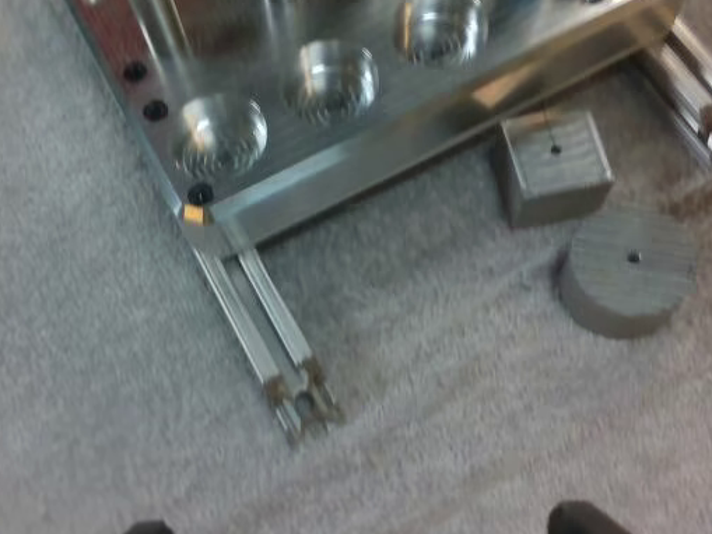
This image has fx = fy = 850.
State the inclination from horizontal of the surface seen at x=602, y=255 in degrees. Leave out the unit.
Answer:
1
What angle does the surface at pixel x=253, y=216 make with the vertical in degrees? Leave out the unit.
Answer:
5
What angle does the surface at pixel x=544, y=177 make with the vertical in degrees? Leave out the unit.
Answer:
89
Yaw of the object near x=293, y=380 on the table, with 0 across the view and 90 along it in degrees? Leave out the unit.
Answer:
62
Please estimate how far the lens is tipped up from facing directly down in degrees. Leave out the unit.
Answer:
25
